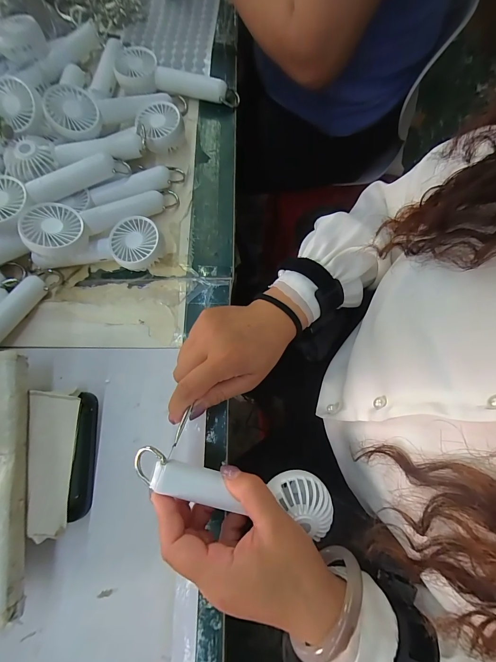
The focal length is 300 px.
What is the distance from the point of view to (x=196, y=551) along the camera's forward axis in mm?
194

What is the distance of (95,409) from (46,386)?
0.065 m

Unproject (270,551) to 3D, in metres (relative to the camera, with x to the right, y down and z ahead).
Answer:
(0.014, 0.143, 0.192)

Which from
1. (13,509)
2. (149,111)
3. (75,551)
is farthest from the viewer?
(149,111)

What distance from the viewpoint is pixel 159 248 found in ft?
1.066

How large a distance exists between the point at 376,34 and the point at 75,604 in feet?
2.329

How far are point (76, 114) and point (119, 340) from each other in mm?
267

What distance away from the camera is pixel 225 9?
42.3 centimetres

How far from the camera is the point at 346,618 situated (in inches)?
7.50

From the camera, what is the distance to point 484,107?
1271 millimetres

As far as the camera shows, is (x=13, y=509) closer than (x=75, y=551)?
Yes

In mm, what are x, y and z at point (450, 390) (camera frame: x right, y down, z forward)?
(124, 37, 181)

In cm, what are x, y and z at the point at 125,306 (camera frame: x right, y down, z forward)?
(-13.7, -2.7, 33.1)

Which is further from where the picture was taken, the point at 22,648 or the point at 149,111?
the point at 149,111

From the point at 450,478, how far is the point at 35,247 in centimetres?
37.3

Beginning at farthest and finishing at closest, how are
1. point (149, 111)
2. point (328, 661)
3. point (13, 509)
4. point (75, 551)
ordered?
1. point (149, 111)
2. point (75, 551)
3. point (13, 509)
4. point (328, 661)

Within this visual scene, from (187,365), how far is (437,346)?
7.34 inches

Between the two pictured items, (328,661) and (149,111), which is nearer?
(328,661)

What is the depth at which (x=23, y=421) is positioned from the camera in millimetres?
266

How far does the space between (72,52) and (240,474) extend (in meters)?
0.583

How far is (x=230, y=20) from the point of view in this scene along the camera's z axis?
40.6 centimetres

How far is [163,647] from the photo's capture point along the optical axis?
0.839ft

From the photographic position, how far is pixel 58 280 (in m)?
0.342
